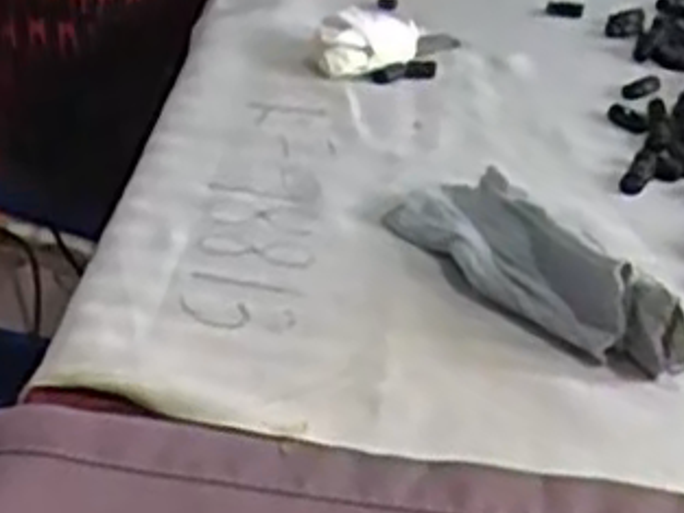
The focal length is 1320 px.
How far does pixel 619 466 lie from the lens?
1.837 feet

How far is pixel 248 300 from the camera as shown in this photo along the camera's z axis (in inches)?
25.26

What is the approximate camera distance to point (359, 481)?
53.5 cm

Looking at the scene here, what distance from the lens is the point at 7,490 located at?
0.51m

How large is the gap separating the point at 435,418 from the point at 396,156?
0.767ft

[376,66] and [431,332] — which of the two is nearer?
[431,332]

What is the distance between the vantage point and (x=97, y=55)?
3.559 ft

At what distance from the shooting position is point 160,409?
56.2 cm

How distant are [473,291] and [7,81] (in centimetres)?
56.8

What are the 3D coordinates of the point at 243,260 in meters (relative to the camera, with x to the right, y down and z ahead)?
(-0.050, 0.002, 0.671)

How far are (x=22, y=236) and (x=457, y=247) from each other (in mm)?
537

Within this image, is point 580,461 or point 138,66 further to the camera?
point 138,66

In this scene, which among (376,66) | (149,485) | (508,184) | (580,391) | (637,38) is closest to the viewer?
(149,485)

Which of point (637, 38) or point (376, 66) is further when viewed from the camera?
point (637, 38)

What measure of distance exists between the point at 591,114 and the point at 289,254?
0.836ft

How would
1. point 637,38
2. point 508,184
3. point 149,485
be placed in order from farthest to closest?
point 637,38 → point 508,184 → point 149,485

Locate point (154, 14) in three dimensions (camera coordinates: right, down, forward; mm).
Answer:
(-152, -197, 1058)

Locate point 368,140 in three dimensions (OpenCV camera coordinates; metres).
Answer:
(0.016, -0.069, 0.787)

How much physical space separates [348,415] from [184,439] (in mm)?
74

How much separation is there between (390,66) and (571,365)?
31.3 centimetres

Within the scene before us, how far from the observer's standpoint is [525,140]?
79.4 centimetres

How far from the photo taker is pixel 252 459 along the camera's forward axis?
53.9 cm

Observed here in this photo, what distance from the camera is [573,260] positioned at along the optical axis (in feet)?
2.14
